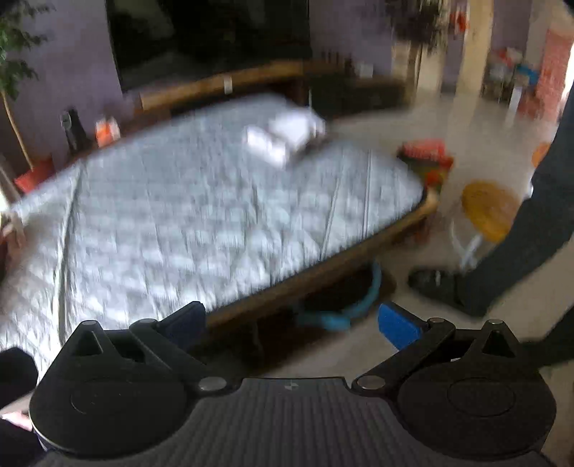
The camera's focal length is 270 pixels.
Depth ordering question: pixel (117,151) in front of pixel (351,55) relative to the camera? Write 1 for yes and 0 for no. 1
What distance separates pixel (169,128) from the camera? About 61.2 centimeters.
Could you check which is nearer to the camera, pixel (494,177) or pixel (194,255)? Pixel (194,255).
How far away from the viewer does pixel (104,84) sit? About 98.7 centimeters.
Need depth of pixel (260,67) from the camera. About 113.6 centimeters.
How distant is pixel (169,128) from pixel (351,55)? About 161.7 centimeters.
